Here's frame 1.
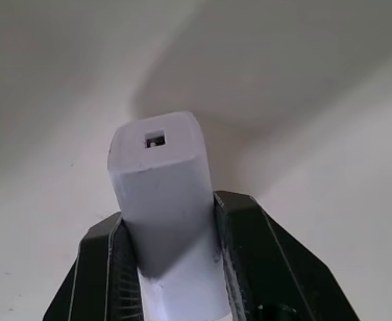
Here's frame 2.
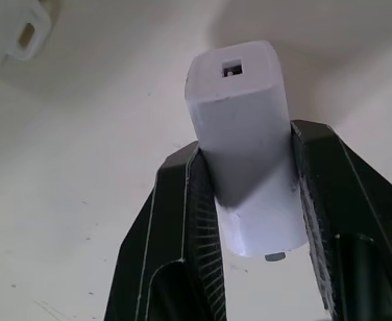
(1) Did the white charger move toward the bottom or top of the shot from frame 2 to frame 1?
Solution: bottom
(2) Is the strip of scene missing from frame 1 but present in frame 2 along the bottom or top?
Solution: bottom
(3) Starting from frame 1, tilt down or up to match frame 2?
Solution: down
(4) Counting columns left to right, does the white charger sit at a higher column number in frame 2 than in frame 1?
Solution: yes
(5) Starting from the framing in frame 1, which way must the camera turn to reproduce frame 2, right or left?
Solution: left
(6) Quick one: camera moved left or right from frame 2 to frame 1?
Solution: right
